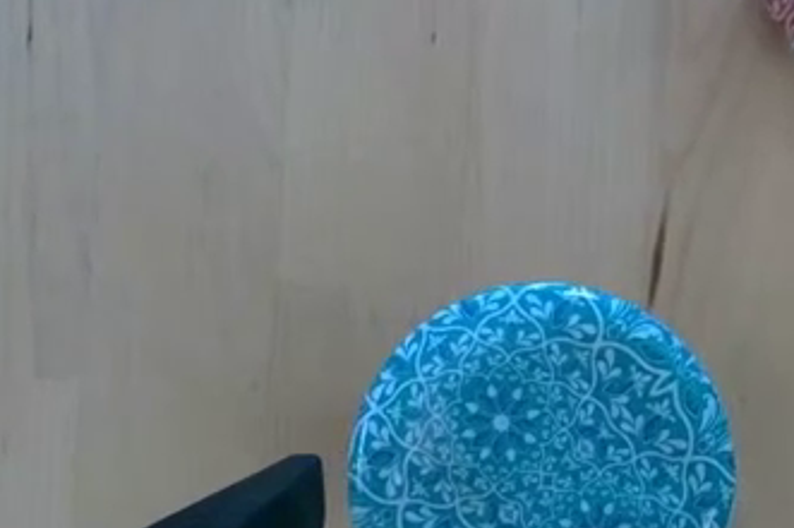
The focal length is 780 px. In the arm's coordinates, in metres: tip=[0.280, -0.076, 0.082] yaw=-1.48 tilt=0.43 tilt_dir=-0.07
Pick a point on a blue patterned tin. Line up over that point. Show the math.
Blue patterned tin: at (540, 474)
Going straight down, the gripper lands at: (555, 485)
Error right in the image ≈ -0.002 m
Error up in the image ≈ 0.001 m
Image right, in the arm's axes = (cos(yaw), sin(yaw)) = (cos(-1.48), sin(-1.48)) = (0.091, -0.996)
Image up, in the arm's axes = (-sin(yaw), cos(yaw)) = (0.996, 0.091)
Move = error right · image right + error up · image up = -0.002 · (0.091, -0.996) + 0.001 · (0.996, 0.091) = (0.001, 0.002) m
Goal = tip + move = (0.280, -0.076) + (0.001, 0.002) = (0.281, -0.074) m
Length of the move = √(0.001² + 0.002²) = 0.002 m
Lined up to begin with (within 0.02 m)? 0.002 < 0.02, so yes
